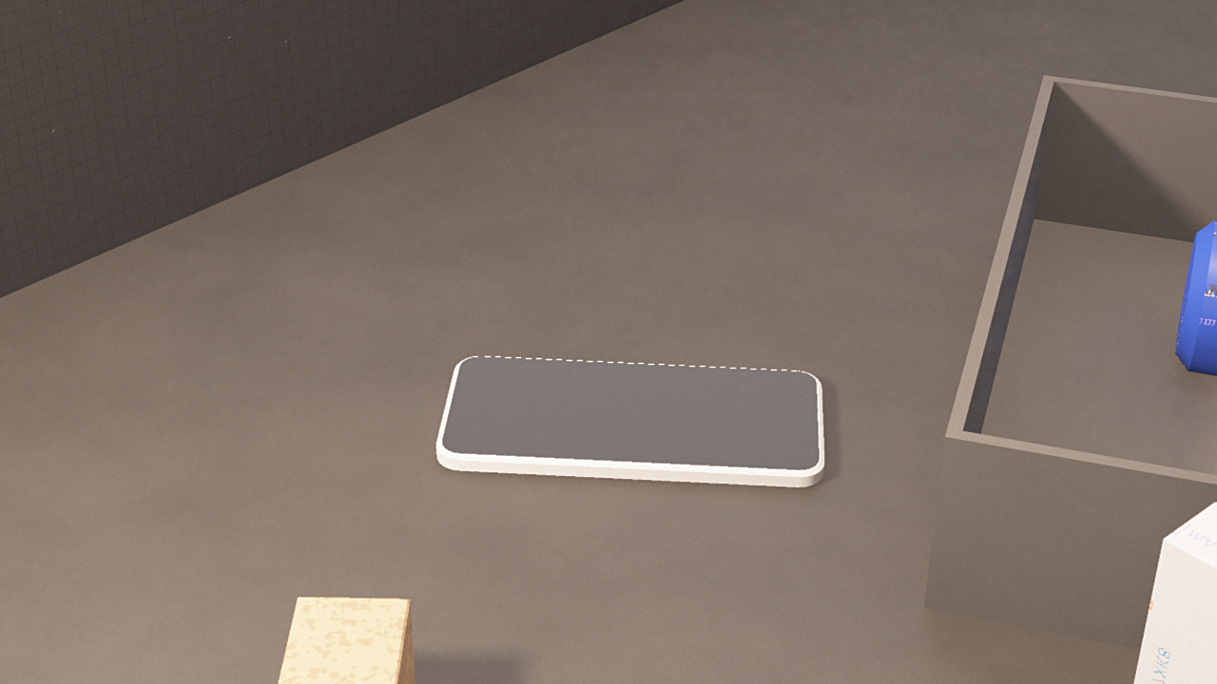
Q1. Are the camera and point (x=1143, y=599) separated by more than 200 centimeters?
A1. no

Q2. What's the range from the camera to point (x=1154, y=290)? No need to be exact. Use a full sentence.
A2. The distance between the camera and point (x=1154, y=290) comes out to 89 centimeters.

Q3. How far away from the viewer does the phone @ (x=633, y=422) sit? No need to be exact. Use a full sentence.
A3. The phone @ (x=633, y=422) sits 79 centimeters from the camera.

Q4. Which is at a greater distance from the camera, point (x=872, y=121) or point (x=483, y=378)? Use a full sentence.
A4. As for point (x=872, y=121) and point (x=483, y=378), the farther away is point (x=872, y=121).

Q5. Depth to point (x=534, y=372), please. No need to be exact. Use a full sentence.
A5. Point (x=534, y=372) has a depth from the camera of 82 centimeters.

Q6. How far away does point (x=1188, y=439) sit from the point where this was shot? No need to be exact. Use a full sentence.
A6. Point (x=1188, y=439) is at a depth of 80 centimeters.

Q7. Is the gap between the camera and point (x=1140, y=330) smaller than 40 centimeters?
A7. no

